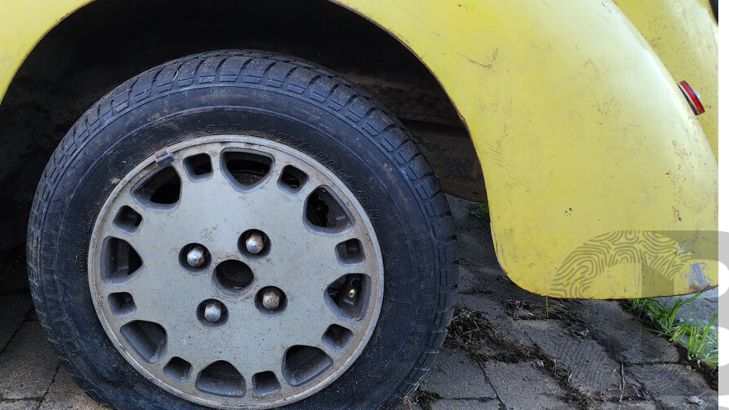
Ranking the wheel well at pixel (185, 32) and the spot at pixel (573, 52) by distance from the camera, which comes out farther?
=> The wheel well at pixel (185, 32).
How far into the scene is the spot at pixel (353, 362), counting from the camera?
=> 85.5 cm.
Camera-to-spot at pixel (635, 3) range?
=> 87.0 cm.
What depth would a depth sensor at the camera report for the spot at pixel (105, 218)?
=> 84.9 cm.
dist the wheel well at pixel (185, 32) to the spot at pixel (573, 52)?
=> 50.9 cm.
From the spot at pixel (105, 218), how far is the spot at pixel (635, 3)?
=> 71.9 cm.
